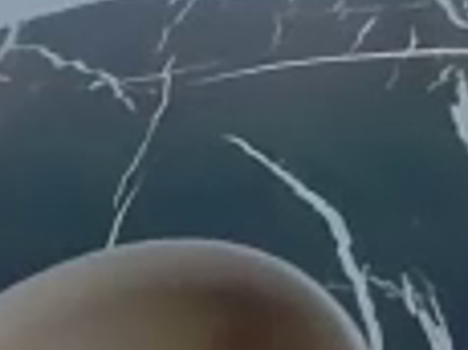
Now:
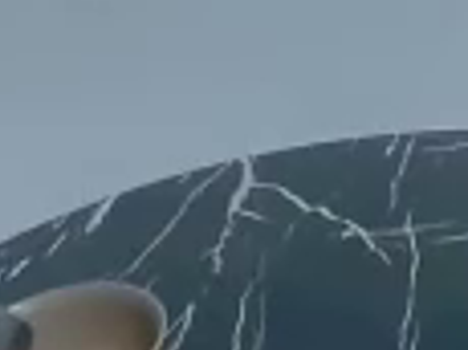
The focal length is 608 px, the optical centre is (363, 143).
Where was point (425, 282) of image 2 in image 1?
[166, 126]
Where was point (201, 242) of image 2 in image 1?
out of view
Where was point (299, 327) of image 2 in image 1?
[7, 187]
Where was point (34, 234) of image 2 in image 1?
out of view
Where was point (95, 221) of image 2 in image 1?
out of view
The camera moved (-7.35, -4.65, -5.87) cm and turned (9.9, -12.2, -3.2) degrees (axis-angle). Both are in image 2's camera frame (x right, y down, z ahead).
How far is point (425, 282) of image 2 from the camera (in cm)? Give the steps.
Same point in image 1: (166, 126)
Lens distortion: too large to triangulate
Estimated depth ≈ 37.4 cm
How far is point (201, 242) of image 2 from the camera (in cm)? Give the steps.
Same point in image 1: out of view, so can't triangulate
Estimated depth ≈ 46.3 cm
